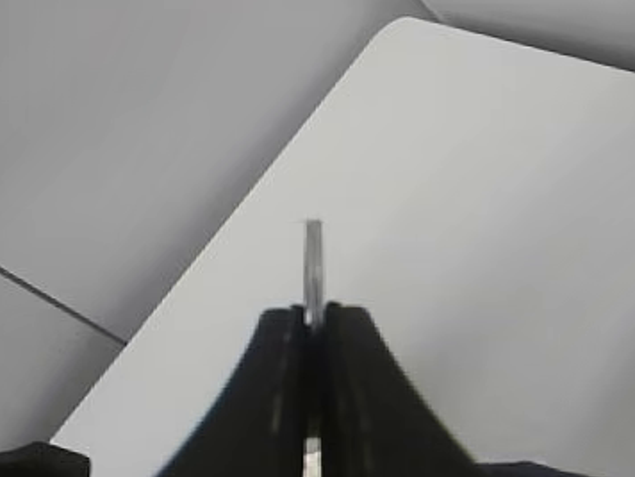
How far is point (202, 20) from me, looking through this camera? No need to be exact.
Somewhere near 672 mm.
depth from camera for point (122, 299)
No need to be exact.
Depth: 747 mm.
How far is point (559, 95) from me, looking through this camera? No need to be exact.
Maybe 506 mm.
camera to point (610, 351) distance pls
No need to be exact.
The camera is 389 mm from point (610, 351).
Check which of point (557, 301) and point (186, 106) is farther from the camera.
The farther one is point (186, 106).
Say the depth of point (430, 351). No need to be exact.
It's about 471 mm away.
